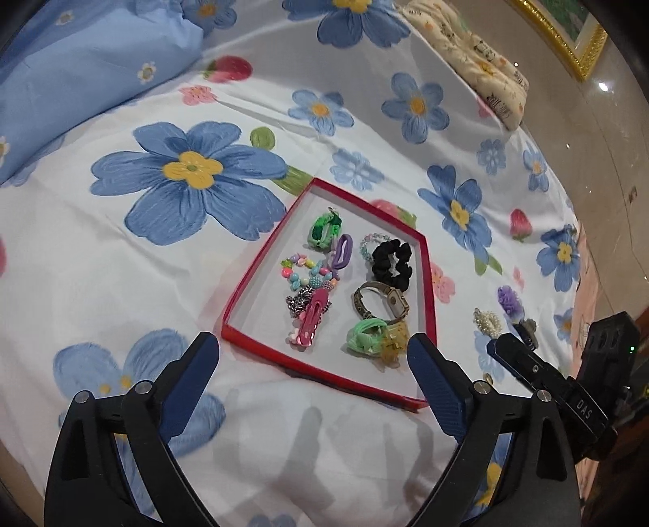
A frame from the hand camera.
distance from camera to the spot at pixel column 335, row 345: 233 millimeters.
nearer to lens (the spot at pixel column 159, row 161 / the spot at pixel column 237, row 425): The spot at pixel column 237, row 425.
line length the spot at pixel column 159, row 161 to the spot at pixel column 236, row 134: 150 millimeters.
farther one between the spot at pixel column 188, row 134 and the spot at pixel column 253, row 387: The spot at pixel column 188, row 134.
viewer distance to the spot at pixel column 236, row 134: 369 millimeters.
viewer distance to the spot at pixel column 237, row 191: 302 millimeters.
